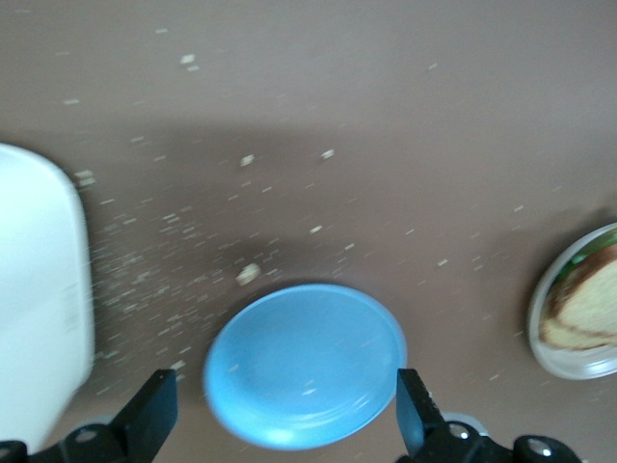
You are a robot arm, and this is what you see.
How much distance lies between the point at x=169, y=285 and the point at x=533, y=349, point to point? Measure in centimeters. A rough figure will do. -> Roughly 41 centimeters in a straight line.
Is the point at x=527, y=158 nearer than 23 centimeters to the camera or not? (Y/N) -> N
If I drew a straight line from the point at x=150, y=58 to the point at x=196, y=194, how long would it be? Measure in centimeters. A rough figure will do. -> Around 11 centimeters, point to point.
What is the distance between the camera and the point at x=328, y=312? Measure in centimeters. A rough figure will do. -> It's roughly 37 centimeters from the lens.
Is it the point at x=150, y=58 or the point at x=593, y=38 that's farther from the camera? -> The point at x=593, y=38 lies farther out.
Looking at this photo, is the point at x=196, y=194 or the point at x=533, y=349 farther from where the picture was taken? -> The point at x=533, y=349, it's more distant.
